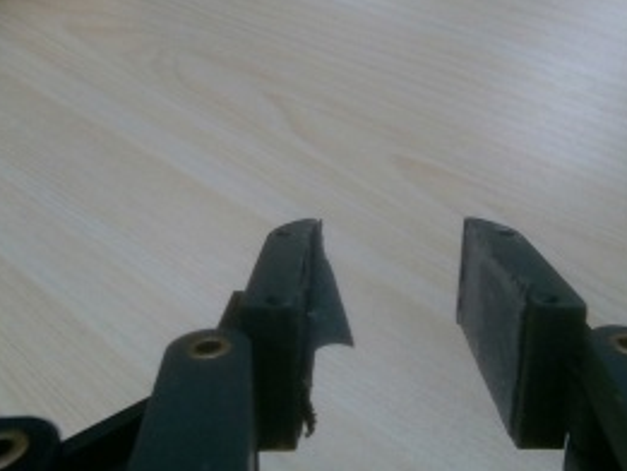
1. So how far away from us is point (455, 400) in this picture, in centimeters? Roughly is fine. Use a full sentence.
From the viewpoint of this photo, point (455, 400) is 18 centimeters away.
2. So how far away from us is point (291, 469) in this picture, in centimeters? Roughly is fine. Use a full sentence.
From the viewpoint of this photo, point (291, 469) is 17 centimeters away.
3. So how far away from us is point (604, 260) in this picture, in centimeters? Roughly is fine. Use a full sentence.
From the viewpoint of this photo, point (604, 260) is 21 centimeters away.
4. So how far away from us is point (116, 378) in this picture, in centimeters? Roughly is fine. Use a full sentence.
From the viewpoint of this photo, point (116, 378) is 20 centimeters away.
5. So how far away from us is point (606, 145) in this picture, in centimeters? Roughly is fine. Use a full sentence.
From the viewpoint of this photo, point (606, 145) is 25 centimeters away.
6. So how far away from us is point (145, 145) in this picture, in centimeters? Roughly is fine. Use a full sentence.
From the viewpoint of this photo, point (145, 145) is 27 centimeters away.
